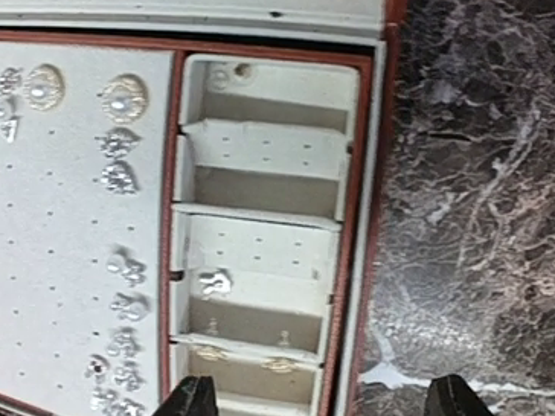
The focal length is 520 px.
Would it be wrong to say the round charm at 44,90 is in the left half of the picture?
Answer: no
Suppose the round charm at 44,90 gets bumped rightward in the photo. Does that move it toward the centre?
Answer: yes
